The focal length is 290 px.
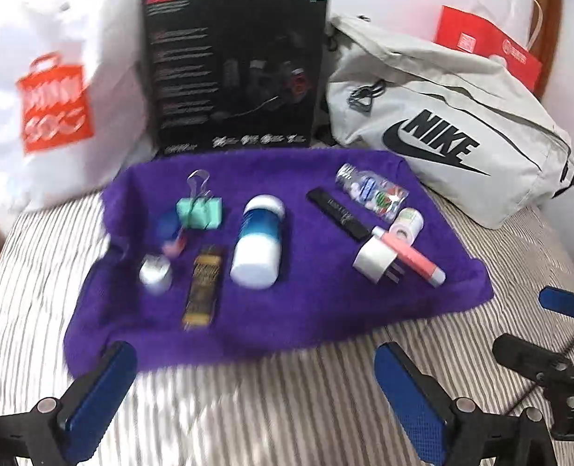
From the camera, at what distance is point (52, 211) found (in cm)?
27.9

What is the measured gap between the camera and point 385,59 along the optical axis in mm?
278

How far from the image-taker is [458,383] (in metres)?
0.190

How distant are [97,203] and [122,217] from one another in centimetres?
10.2

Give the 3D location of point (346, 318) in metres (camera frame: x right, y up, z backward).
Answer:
(0.042, -0.058, -0.189)

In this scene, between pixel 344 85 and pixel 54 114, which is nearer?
pixel 54 114

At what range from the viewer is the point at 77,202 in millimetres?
292

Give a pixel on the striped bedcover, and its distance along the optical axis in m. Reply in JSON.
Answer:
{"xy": [261, 428], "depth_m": 0.161}

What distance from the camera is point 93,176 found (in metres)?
0.276

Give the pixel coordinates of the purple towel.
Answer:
(289,311)

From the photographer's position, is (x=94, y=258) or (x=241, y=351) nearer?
(x=241, y=351)

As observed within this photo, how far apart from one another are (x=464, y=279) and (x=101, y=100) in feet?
1.288

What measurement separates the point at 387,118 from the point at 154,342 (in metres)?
0.352

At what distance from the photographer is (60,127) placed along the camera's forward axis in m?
0.206

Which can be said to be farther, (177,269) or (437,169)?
(437,169)

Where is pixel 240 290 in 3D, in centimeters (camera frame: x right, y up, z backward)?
(-3.8, -4.7, -22.9)

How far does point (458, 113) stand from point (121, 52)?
1.266 ft

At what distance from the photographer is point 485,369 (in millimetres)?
200

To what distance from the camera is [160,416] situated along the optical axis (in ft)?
0.509
